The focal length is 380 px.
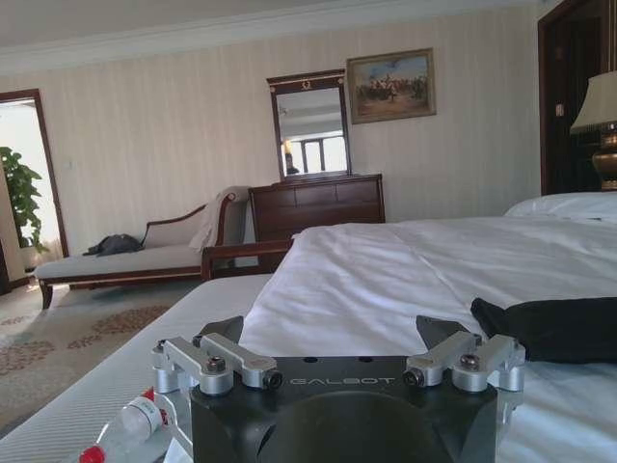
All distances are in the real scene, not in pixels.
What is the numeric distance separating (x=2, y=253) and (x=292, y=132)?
3.520 metres

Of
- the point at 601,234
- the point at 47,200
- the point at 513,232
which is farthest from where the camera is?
the point at 47,200

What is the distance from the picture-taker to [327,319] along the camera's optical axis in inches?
23.47

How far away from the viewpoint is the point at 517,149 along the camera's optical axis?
11.898 feet

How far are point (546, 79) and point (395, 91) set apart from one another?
1332mm

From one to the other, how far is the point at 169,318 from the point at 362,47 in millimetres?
3258

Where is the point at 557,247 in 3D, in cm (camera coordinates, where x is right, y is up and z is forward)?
(62.5, -2.7, 95.7)

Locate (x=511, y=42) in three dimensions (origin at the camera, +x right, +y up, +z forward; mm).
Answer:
(1864, 1804, 3508)

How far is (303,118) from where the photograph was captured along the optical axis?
367.3cm

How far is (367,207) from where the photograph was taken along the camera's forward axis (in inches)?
130.47

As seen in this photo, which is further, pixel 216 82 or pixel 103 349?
pixel 216 82

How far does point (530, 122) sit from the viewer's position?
358.7 cm

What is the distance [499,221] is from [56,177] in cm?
421.8

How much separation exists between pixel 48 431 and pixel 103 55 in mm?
4042

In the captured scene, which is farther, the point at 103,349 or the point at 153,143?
the point at 153,143

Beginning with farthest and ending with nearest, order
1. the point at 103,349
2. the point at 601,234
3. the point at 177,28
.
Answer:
1. the point at 177,28
2. the point at 103,349
3. the point at 601,234

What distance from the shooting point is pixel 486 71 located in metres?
3.556

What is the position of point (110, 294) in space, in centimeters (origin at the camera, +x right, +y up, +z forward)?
(-191.9, -55.5, 361.0)

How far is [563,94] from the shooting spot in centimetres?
339.0

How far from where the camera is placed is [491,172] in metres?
3.670

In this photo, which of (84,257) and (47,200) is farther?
(47,200)

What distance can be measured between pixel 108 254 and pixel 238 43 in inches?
93.16

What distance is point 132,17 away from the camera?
11.094ft
